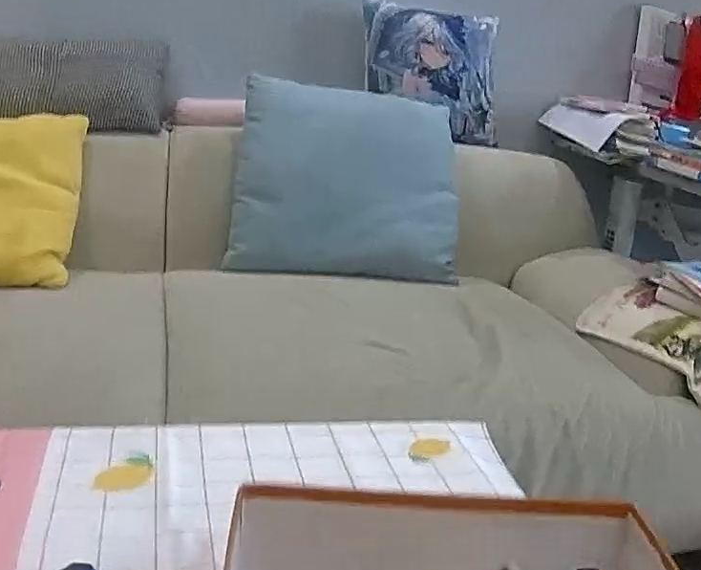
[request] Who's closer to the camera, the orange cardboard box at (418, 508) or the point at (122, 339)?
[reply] The orange cardboard box at (418, 508).
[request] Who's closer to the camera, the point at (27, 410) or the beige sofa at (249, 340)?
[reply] The point at (27, 410).
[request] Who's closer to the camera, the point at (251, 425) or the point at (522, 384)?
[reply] The point at (251, 425).
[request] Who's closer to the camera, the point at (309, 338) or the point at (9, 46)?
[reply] The point at (309, 338).
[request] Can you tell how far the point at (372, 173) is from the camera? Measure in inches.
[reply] 54.8 inches.
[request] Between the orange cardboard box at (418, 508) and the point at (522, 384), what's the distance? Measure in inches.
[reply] 21.1 inches.
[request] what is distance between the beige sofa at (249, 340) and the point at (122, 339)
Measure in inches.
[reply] 7.2 inches.
